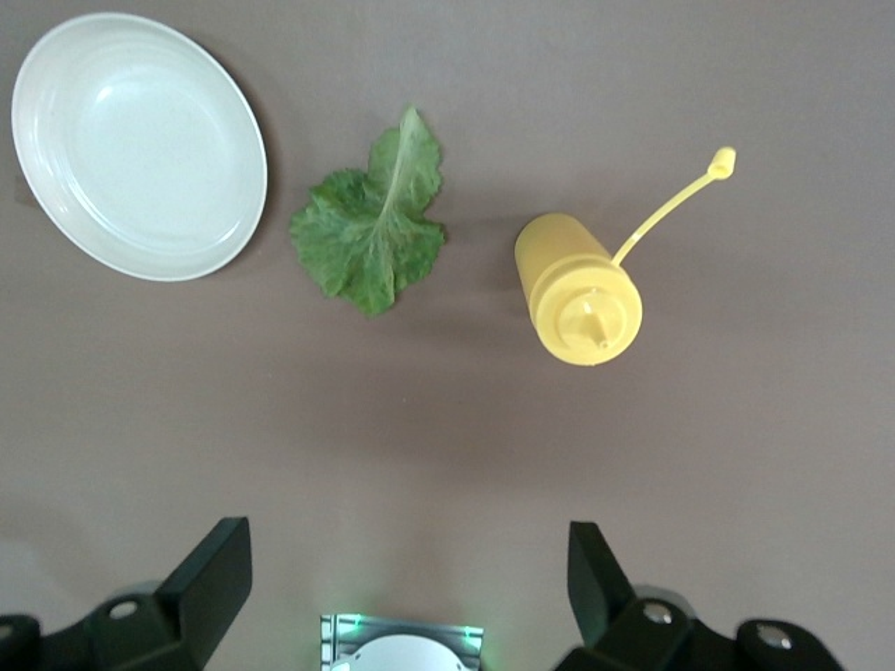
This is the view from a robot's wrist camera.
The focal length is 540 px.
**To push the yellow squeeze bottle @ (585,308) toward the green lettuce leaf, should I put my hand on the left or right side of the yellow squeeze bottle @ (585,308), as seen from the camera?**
right

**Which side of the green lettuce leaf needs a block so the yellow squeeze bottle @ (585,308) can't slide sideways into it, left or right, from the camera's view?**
right

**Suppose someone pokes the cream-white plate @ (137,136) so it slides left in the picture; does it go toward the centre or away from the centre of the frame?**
away from the centre

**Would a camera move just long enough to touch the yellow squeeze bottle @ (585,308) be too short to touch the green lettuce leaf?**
yes

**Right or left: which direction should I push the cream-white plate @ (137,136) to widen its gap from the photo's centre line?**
left

